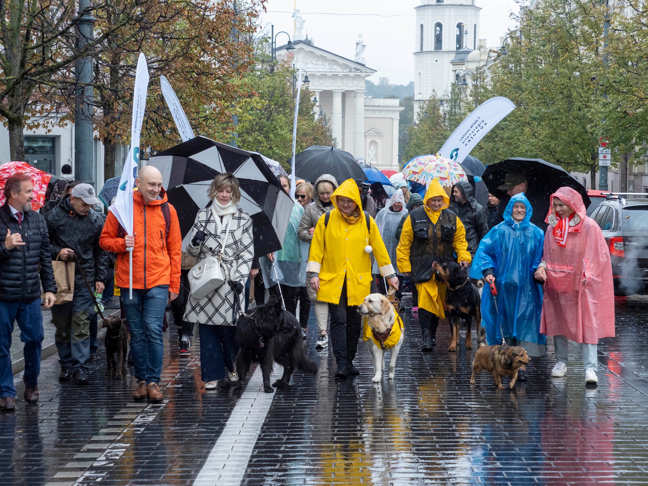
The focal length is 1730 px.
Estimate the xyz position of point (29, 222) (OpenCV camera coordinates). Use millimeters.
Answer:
(-2461, -173, 14437)

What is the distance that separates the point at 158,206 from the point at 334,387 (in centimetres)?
257

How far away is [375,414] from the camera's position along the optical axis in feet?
45.5

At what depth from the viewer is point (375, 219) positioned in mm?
27187

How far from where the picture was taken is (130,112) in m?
30.6

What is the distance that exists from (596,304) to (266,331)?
3504mm

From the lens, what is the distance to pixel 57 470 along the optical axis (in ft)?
36.3

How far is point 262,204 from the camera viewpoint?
17.1 meters

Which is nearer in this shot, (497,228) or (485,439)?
(485,439)

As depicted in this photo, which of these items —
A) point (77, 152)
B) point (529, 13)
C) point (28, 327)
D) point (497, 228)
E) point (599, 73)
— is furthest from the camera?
point (529, 13)

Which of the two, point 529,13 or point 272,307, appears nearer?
point 272,307

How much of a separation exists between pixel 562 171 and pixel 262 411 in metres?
6.77

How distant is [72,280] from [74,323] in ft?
1.51

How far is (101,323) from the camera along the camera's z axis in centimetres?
2347

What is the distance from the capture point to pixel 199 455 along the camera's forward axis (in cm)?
1169

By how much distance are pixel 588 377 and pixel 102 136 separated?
1868 cm

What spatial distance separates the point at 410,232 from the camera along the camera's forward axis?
19187mm

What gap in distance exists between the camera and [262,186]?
1711 cm

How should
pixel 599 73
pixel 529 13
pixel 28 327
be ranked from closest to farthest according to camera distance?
pixel 28 327 < pixel 599 73 < pixel 529 13

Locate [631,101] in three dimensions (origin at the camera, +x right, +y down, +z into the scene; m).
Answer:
(6.77, -3.12, 38.06)

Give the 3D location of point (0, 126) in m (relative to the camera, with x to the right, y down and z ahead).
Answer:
(-7.79, -2.80, 41.66)

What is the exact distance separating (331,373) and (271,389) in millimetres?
1793

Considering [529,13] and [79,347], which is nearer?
[79,347]
